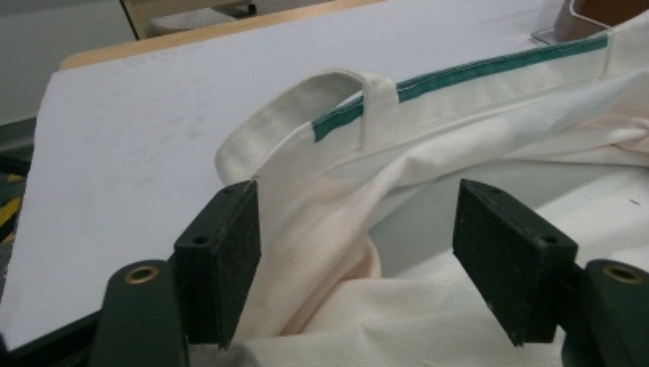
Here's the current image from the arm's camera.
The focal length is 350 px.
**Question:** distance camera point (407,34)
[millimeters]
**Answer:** 395 mm

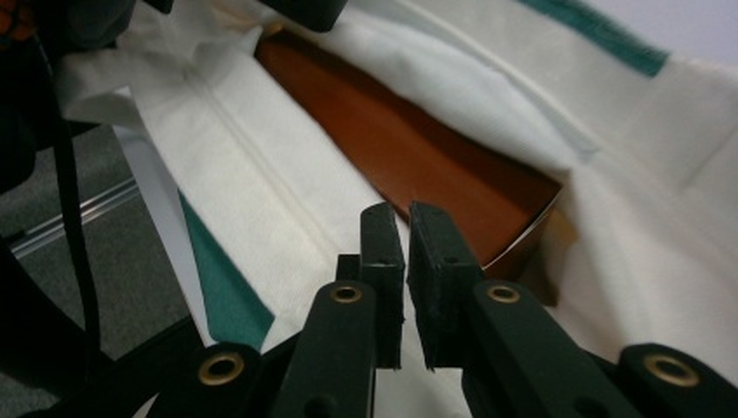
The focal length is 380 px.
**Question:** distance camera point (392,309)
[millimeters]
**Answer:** 78 mm

